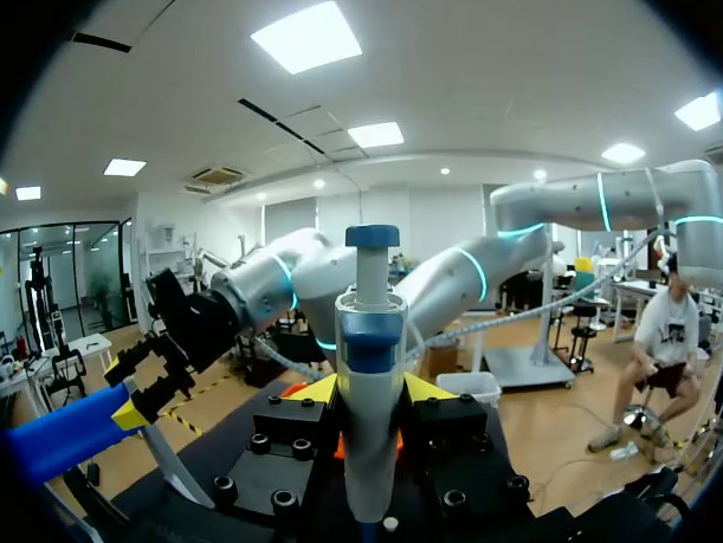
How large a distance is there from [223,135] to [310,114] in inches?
41.92

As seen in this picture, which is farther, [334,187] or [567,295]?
[334,187]

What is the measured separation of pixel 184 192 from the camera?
3856 mm

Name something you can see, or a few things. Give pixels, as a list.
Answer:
- pipette (368, 341)

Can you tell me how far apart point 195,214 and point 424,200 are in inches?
189.57

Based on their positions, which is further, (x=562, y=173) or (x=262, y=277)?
(x=562, y=173)

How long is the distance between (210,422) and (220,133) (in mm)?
2853

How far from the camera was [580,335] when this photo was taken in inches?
64.81

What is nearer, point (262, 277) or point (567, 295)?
point (262, 277)

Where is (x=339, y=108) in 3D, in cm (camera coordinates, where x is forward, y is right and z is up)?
(214.9, -23.7, 165.6)

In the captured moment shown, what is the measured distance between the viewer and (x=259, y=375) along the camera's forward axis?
7.156 ft

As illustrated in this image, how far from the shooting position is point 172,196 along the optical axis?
147.60 inches

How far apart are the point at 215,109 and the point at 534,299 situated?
5.37m

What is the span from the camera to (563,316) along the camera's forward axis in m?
3.23

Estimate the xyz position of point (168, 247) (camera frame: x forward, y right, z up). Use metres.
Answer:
(3.596, -3.533, 0.473)

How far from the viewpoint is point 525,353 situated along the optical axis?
207.3 cm

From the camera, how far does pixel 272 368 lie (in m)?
2.35

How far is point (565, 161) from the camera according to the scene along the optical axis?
268.0 centimetres
